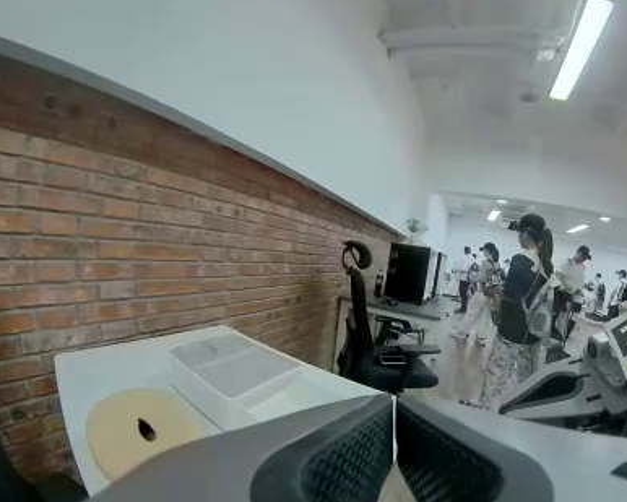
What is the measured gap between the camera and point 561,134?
199.0 centimetres

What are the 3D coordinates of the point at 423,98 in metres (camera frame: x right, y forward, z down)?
(1.253, 2.634, -1.977)

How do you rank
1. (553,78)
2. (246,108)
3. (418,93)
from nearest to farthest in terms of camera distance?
(246,108)
(553,78)
(418,93)

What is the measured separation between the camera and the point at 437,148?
2.95 metres

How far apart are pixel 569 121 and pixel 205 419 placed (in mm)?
4314

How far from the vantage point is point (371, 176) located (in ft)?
6.11

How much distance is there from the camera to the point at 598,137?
1667 mm

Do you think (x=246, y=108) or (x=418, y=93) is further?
(x=418, y=93)

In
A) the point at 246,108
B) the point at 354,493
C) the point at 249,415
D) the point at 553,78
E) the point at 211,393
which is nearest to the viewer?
the point at 354,493

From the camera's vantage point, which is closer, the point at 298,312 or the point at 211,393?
the point at 211,393

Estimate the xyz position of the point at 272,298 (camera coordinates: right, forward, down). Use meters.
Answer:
(-0.223, 1.322, 0.246)

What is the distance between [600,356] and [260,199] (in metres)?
1.24

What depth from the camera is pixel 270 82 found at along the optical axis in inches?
36.89

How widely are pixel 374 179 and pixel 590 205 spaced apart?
9.623ft

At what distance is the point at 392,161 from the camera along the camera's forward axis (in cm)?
220.0

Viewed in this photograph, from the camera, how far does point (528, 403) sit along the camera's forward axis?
163 millimetres

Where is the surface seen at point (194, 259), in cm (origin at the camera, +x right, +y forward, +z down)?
(-45.3, 94.4, 2.6)

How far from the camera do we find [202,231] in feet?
3.16

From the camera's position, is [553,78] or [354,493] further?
[553,78]

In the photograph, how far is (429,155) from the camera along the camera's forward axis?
3.02 meters

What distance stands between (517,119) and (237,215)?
3564mm

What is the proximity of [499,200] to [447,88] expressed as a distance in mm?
1602

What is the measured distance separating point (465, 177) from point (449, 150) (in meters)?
0.46
